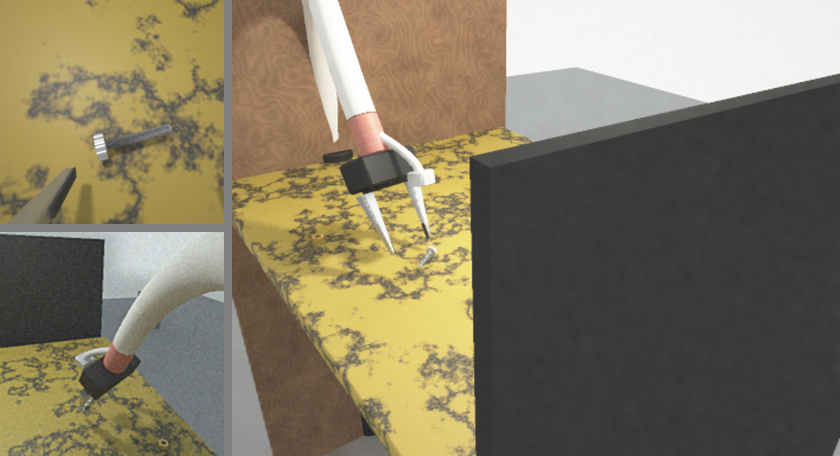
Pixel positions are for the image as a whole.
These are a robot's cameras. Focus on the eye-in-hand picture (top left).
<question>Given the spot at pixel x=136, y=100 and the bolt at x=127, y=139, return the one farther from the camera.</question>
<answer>The spot at pixel x=136, y=100, by depth.</answer>
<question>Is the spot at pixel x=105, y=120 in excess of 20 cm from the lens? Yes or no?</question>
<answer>No</answer>
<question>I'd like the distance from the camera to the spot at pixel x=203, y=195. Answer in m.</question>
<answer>Estimated at 0.122 m.</answer>
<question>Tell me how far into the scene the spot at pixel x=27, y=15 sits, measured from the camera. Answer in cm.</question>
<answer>15.7 cm from the camera.</answer>
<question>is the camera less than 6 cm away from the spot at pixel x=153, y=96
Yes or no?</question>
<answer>No</answer>
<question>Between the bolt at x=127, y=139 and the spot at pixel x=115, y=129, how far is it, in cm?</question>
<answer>My estimate is 1.8 cm.</answer>
